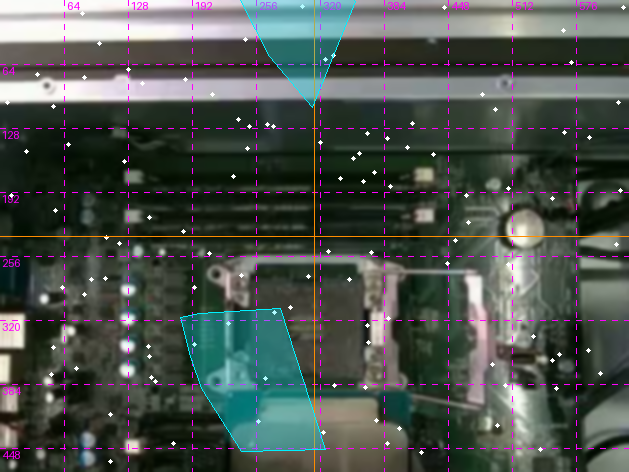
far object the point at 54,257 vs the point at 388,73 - The point at 54,257
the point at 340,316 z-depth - 13.2 inches
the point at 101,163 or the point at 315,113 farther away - The point at 101,163
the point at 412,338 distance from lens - 13.3 inches
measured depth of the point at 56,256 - 13.1 inches
